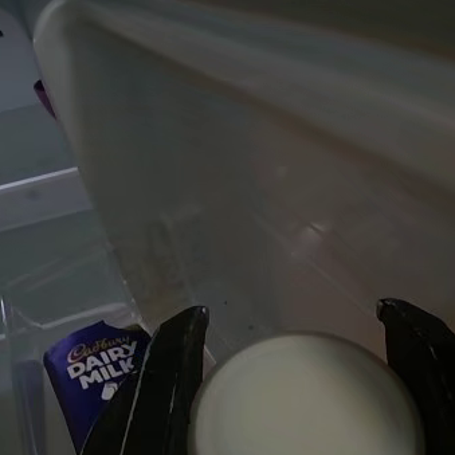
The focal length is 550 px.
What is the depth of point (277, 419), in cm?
8.0
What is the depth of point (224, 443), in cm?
7.7
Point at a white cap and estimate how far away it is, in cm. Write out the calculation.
Position in the image: (305, 439)
Edges: (188, 442), (424, 442)
Apparent size = 424 - 188 = 236 px
Physical size ≈ 3.3 cm
Depth = focal length * physical size / apparent size = 550 * 3.3 / 236 = 7.7 cm
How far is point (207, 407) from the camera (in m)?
0.080
